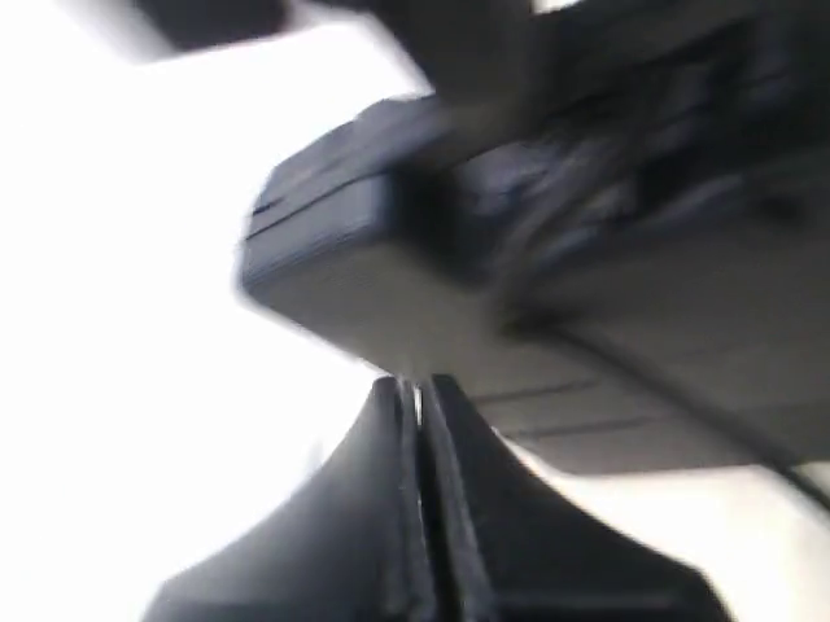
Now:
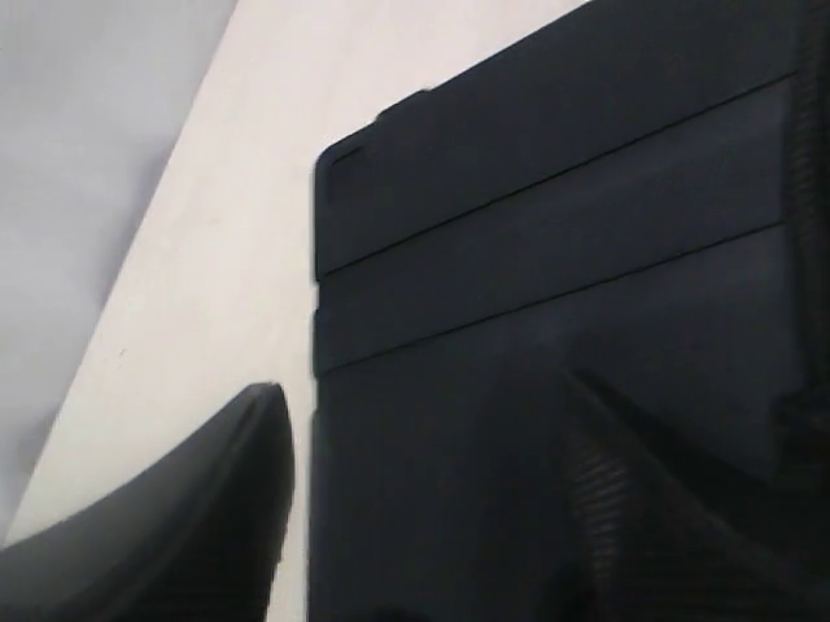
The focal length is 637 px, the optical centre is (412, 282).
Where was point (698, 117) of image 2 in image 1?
out of view
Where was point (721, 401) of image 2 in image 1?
out of view
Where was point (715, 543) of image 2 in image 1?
on the gripper
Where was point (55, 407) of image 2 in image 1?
out of view
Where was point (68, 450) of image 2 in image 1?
out of view
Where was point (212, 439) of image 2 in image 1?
on the gripper
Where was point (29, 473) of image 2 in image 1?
out of view
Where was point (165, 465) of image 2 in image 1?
on the gripper
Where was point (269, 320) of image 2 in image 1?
out of view
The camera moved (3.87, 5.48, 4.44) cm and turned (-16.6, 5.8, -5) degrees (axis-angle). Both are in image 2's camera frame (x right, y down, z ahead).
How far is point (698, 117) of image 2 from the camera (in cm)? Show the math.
In image 1: out of view, so can't triangulate
Depth ≈ 17.6 cm
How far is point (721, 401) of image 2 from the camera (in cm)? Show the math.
In image 1: out of view, so can't triangulate
Depth ≈ 15.0 cm
